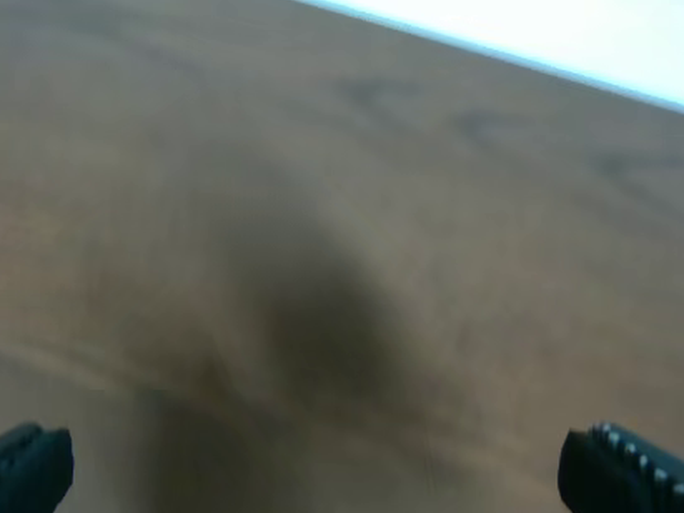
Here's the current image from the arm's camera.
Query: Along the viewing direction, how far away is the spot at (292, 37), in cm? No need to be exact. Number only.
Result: 40
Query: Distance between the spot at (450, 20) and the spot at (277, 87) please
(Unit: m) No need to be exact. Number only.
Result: 0.18
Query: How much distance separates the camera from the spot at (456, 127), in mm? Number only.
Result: 383
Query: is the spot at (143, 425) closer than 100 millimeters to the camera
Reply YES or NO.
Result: NO
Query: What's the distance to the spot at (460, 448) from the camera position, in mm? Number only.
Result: 256
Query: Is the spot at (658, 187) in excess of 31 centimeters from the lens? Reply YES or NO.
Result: YES
